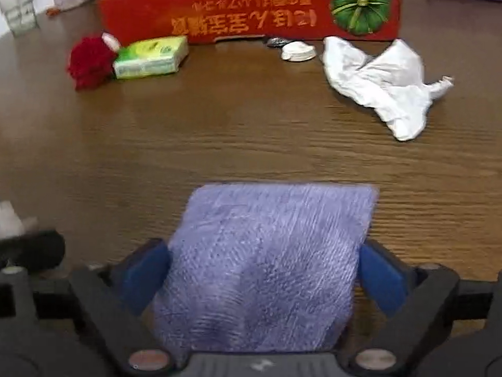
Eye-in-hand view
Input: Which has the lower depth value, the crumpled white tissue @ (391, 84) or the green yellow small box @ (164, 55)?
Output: The crumpled white tissue
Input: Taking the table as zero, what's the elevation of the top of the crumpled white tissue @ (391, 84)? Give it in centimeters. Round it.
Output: 3 centimetres
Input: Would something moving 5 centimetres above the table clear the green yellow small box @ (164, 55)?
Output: Yes
